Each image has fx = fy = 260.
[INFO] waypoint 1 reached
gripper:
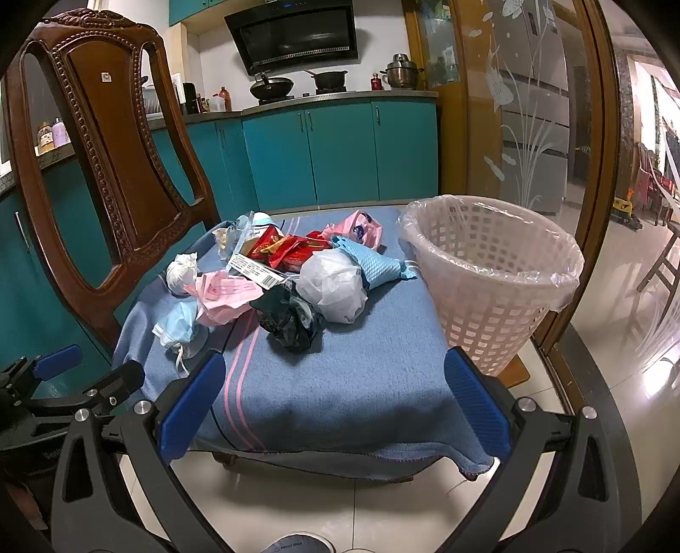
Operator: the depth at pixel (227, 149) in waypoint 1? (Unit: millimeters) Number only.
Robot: 1275
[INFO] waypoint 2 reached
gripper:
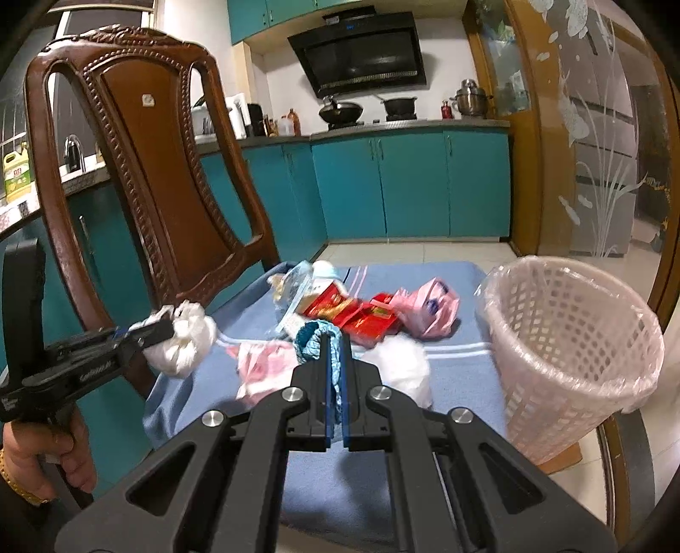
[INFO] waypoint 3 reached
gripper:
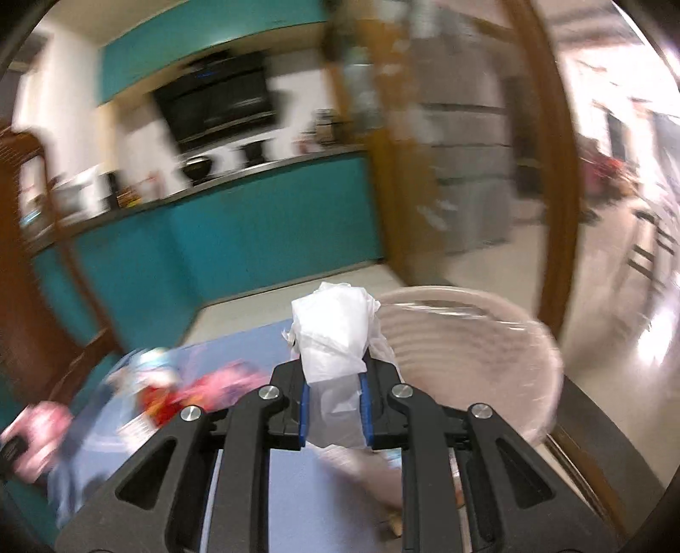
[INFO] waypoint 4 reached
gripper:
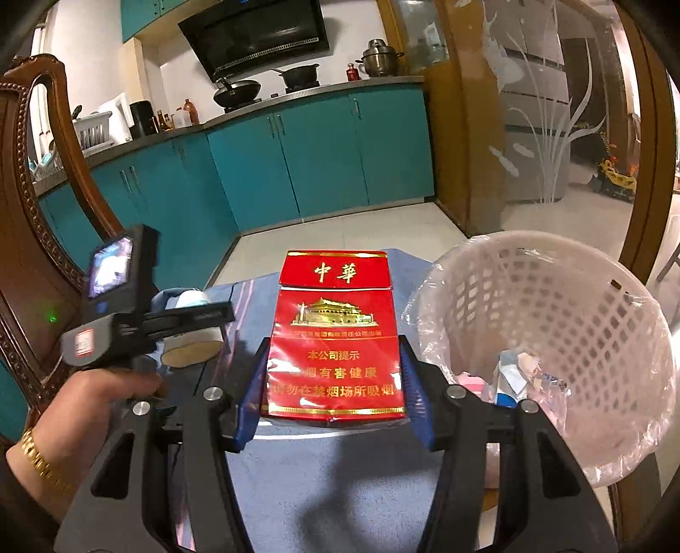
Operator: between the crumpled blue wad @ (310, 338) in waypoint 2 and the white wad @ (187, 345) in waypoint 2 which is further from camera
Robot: white wad
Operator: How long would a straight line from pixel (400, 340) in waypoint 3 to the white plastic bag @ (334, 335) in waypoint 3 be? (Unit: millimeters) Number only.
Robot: 291
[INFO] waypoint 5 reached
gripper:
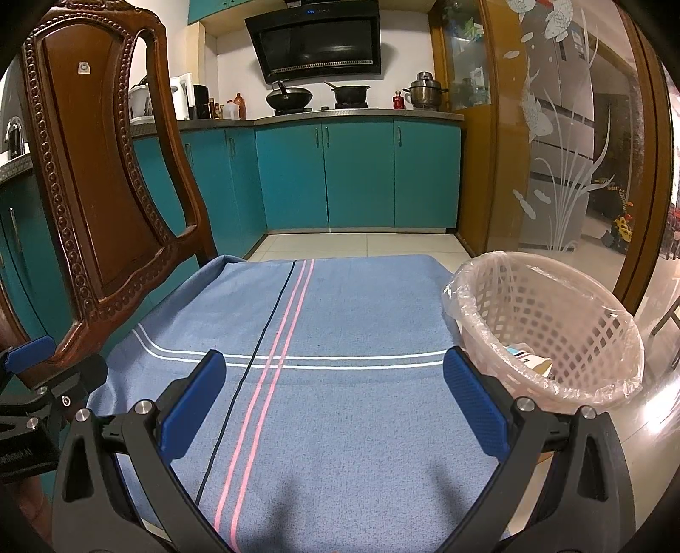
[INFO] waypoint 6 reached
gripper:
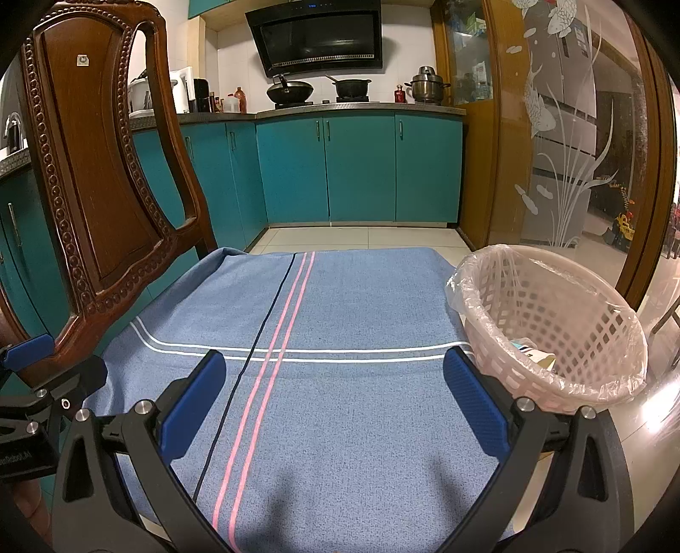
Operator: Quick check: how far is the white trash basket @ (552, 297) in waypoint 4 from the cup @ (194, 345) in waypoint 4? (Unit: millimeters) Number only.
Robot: 422
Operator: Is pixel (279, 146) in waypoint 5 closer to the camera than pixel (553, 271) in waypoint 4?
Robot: No
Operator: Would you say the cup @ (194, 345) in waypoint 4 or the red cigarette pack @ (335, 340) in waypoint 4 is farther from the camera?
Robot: cup
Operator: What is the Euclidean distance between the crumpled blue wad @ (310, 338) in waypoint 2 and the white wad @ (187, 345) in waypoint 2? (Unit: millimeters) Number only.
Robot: 138
